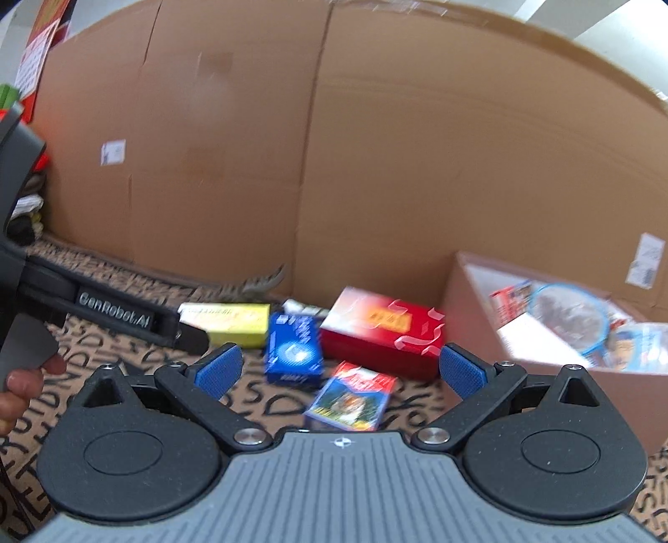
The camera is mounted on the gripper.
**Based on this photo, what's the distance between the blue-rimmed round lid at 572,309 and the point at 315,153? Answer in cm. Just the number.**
38.3

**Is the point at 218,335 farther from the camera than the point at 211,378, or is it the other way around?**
point at 218,335

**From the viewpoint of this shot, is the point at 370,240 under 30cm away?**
nope

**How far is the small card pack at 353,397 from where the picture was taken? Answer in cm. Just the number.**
26.9

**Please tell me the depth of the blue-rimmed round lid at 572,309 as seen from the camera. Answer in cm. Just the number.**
28.2

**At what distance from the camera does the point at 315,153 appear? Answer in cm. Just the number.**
40.7

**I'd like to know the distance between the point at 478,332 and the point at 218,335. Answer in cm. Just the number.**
26.9

